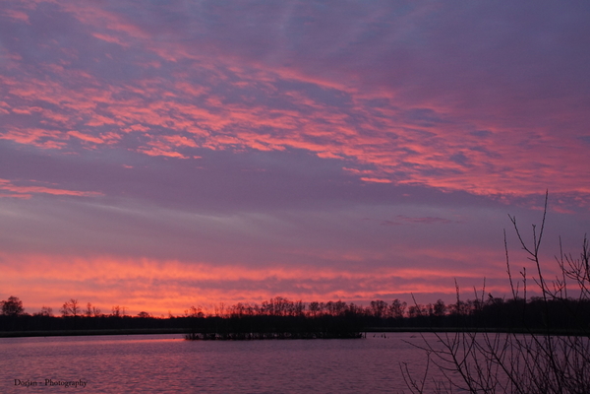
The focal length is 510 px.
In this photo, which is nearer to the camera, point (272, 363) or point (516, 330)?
point (516, 330)

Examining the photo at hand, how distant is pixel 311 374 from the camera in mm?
46062

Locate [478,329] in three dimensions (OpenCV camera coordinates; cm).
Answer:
(282, 203, 791)

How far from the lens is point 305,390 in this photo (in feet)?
119

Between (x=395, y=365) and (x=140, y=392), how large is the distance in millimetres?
27601

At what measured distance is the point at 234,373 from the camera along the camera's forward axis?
47.6m

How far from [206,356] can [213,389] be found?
3613 centimetres

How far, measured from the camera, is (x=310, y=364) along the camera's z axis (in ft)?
181

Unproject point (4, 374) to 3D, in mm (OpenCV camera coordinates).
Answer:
(-27383, 16727, 48469)

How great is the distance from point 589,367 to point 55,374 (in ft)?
169

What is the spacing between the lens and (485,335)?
26.4 feet

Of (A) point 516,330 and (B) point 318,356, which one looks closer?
(A) point 516,330

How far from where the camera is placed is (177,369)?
5350 cm

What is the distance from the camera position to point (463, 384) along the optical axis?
3806 cm

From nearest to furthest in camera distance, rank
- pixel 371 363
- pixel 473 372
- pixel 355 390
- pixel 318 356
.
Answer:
pixel 355 390 → pixel 473 372 → pixel 371 363 → pixel 318 356

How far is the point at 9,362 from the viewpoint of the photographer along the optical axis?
62250mm

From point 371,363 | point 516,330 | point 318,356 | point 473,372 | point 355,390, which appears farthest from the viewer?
point 318,356

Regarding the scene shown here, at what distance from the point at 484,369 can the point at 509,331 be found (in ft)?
134

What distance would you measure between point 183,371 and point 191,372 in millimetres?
1658

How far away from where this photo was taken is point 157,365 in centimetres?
5834

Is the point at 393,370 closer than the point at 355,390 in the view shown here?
No

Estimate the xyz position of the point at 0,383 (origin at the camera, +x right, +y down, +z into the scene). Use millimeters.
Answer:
(-23638, 14957, 41281)

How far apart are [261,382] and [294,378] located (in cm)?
345
